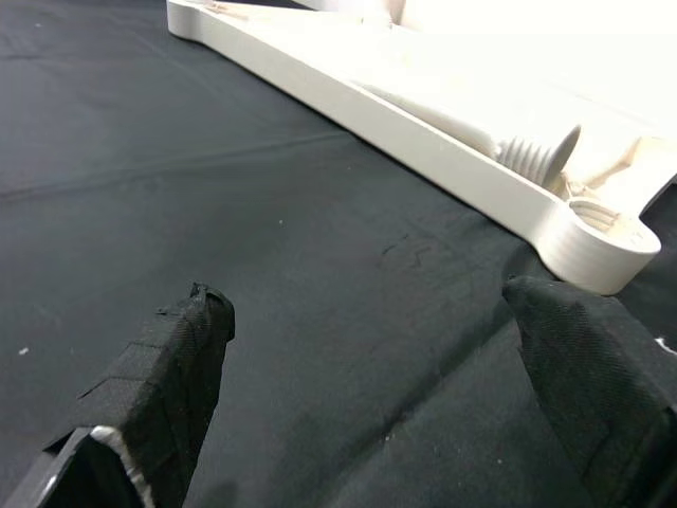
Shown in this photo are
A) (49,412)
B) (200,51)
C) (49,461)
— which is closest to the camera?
(49,461)

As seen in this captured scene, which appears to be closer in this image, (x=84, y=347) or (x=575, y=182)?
(x=84, y=347)

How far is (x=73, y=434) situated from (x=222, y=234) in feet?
0.62

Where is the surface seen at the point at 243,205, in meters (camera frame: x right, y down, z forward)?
(-0.062, -0.031, 0.266)

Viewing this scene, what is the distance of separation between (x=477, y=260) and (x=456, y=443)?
0.14 meters

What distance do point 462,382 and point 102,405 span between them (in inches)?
6.64

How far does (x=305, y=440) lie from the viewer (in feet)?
0.52

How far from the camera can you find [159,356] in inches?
2.77

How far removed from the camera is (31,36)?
0.39 metres

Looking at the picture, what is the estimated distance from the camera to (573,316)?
80mm

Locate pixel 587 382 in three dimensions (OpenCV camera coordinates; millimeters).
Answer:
(43, 22, 75)

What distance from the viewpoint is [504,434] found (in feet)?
0.60

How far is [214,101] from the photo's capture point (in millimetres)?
382

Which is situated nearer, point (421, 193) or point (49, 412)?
point (49, 412)

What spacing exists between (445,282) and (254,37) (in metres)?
0.36

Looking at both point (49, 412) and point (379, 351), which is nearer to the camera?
point (49, 412)

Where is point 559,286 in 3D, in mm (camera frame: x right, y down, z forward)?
(45, 7, 91)

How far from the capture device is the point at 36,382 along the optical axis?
5.92 inches

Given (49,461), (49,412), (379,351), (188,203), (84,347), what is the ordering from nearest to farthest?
(49,461) < (49,412) < (84,347) < (379,351) < (188,203)

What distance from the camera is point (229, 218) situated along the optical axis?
0.829 feet

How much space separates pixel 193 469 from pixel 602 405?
7.4 cm

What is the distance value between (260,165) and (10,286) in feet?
0.57

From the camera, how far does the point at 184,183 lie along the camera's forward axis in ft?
0.88
